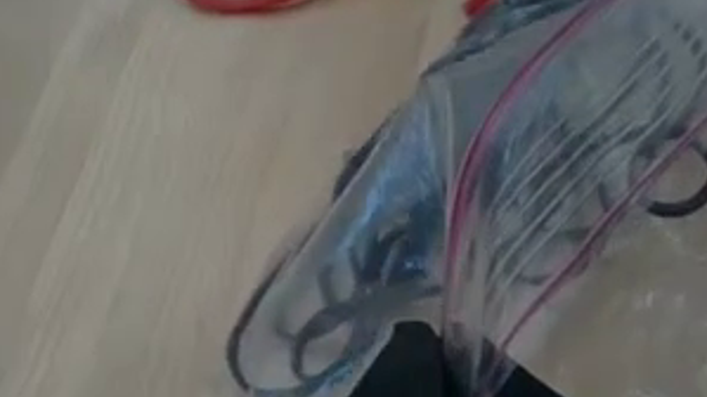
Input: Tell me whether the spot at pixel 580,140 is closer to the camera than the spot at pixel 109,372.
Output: yes
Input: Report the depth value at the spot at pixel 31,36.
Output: ~35.1 cm
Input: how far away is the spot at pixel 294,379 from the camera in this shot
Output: ~20.5 cm
